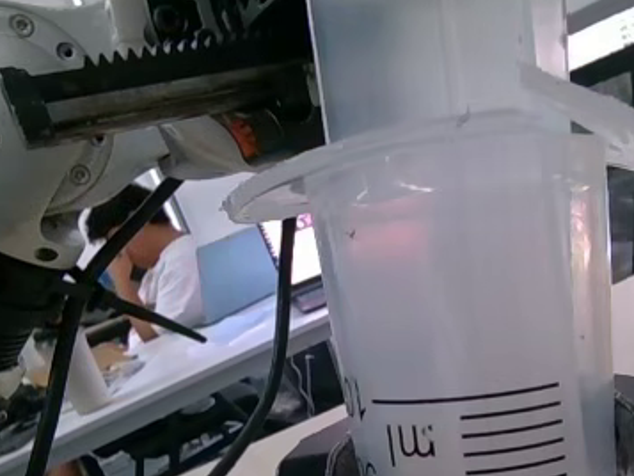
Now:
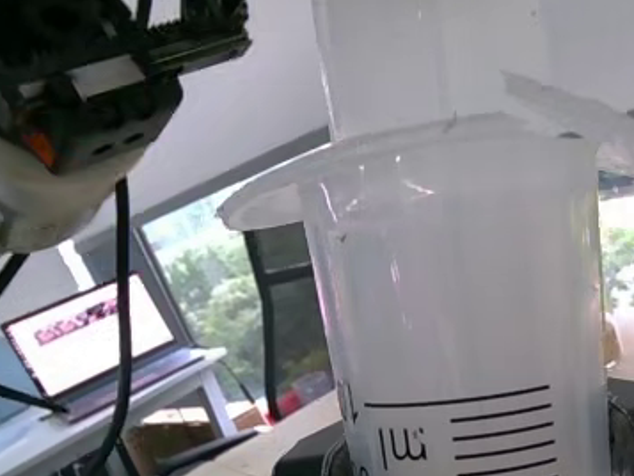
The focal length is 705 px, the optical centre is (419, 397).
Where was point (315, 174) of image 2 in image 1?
moved
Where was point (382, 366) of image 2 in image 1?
moved
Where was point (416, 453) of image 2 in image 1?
moved
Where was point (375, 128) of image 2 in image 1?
moved
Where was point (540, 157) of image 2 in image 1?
moved
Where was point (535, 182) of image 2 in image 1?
moved
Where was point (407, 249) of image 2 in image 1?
moved
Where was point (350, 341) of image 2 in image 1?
moved
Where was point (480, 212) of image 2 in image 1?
moved
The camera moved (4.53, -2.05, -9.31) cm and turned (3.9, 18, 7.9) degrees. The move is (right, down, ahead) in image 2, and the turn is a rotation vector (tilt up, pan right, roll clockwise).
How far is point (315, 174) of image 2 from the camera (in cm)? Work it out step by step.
Match in image 1: it moved, so can't triangulate
Depth by eye ~ 7.9 cm
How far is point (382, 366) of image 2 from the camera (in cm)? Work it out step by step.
Match in image 1: it moved, so can't triangulate
Depth by eye ~ 8.0 cm
